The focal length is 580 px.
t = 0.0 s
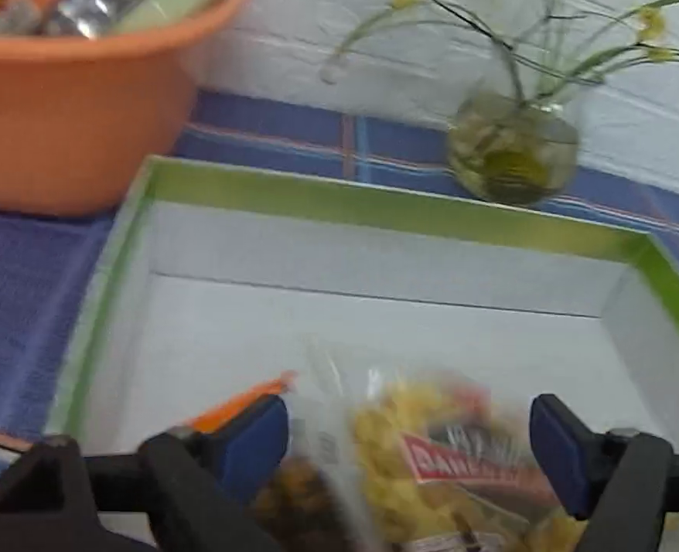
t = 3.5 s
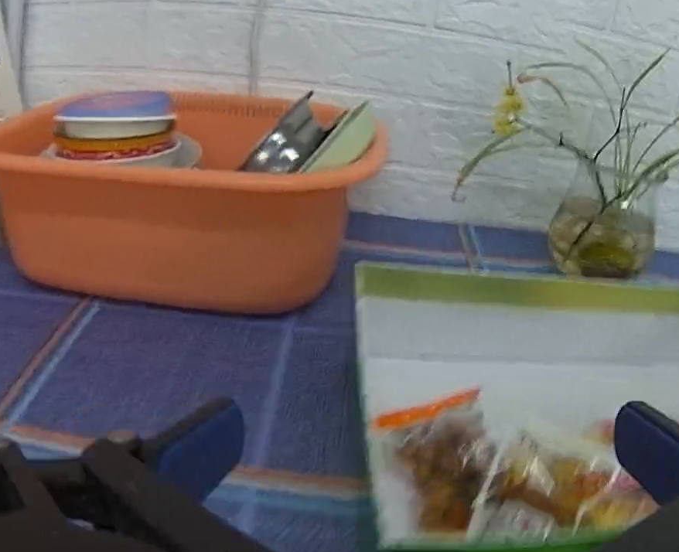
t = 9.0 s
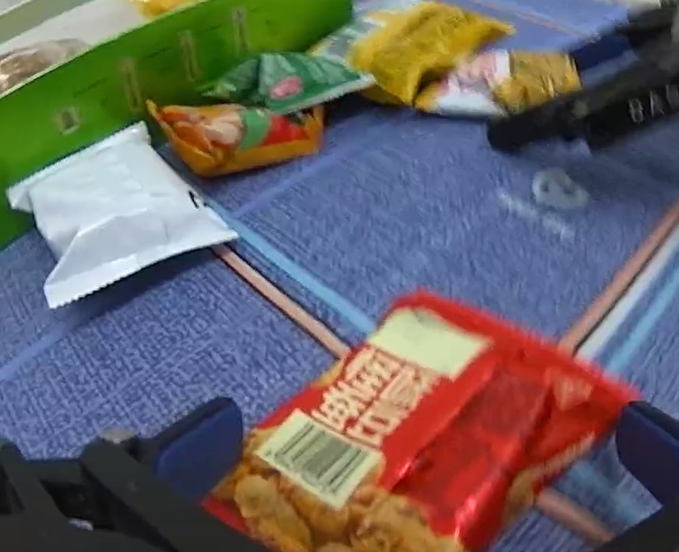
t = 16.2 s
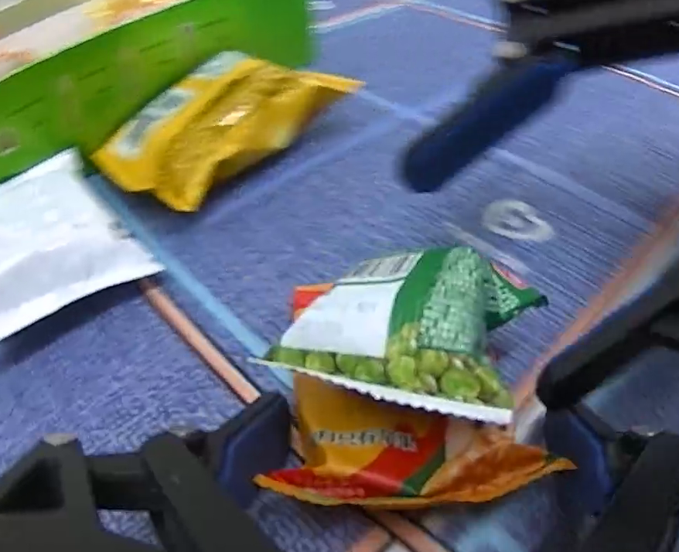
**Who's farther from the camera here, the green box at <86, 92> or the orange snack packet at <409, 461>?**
the green box

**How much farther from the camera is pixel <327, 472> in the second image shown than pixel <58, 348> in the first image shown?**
48 mm

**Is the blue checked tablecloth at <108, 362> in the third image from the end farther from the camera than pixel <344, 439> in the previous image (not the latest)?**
yes

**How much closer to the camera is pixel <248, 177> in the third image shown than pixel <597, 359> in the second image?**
118 mm

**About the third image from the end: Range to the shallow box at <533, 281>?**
361 mm

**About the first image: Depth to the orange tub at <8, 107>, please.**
246 mm

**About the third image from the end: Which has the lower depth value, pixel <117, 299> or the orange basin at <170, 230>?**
the orange basin at <170, 230>

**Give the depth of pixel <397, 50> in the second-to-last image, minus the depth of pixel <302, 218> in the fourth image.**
57 mm

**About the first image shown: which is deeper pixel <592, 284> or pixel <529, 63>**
pixel <529, 63>

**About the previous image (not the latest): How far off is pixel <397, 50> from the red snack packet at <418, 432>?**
224 mm

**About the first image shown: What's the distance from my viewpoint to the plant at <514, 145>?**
421 mm

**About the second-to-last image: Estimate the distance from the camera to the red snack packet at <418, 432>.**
137 mm

